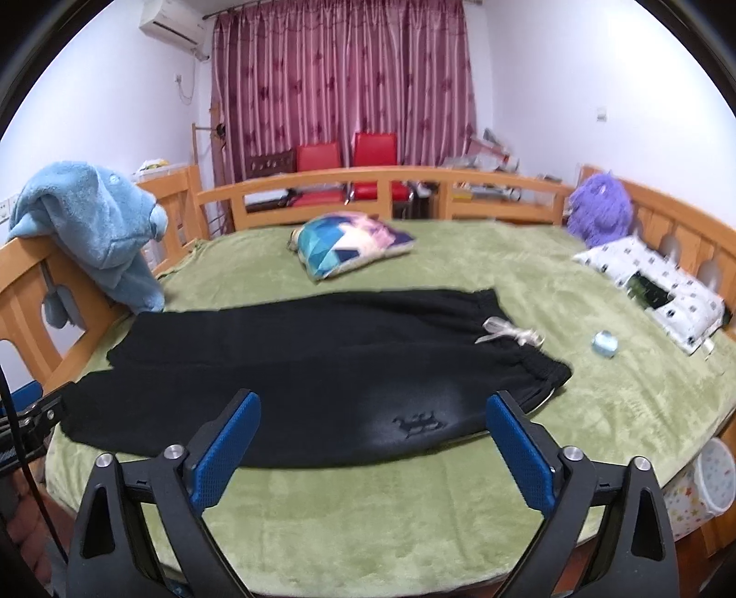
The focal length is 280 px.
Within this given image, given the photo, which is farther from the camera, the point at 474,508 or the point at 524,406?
the point at 524,406

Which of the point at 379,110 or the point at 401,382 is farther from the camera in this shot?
the point at 379,110

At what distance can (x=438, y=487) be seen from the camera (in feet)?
0.970

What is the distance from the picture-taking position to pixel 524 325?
0.571 meters

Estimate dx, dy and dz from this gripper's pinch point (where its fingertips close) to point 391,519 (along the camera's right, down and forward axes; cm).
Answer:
(1.9, 19.8, 13.5)

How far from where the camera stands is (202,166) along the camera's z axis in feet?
6.870

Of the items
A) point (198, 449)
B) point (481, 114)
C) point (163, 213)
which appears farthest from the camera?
point (481, 114)

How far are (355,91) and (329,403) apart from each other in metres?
2.511

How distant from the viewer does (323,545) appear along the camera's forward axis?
0.768 feet

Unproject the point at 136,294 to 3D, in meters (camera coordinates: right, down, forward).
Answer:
(-0.688, -0.057, 0.609)

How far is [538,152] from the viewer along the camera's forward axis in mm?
1566

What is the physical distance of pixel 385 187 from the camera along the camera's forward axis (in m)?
1.123

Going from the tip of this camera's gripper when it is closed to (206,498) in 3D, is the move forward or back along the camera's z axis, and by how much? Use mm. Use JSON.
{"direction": "back", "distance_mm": 65}

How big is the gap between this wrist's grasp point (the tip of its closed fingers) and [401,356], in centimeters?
33.1

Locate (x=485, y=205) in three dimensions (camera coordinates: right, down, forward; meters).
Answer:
(0.523, -0.512, 1.199)

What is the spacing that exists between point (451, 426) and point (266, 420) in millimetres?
261

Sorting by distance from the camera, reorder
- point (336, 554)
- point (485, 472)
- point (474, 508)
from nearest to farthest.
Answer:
1. point (336, 554)
2. point (474, 508)
3. point (485, 472)

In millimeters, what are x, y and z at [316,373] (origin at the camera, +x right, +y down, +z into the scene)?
(-92, 95, 440)

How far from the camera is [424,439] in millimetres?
343

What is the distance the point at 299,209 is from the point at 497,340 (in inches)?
39.26

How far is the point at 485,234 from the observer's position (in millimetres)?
1088

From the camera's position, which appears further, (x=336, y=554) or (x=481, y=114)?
(x=481, y=114)

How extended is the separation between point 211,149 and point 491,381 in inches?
114.02

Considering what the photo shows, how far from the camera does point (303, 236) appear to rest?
86.6 cm

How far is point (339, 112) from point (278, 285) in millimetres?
2024

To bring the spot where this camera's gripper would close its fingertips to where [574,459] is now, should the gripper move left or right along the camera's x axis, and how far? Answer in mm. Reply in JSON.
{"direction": "right", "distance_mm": 63}

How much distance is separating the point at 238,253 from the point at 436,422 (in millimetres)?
956
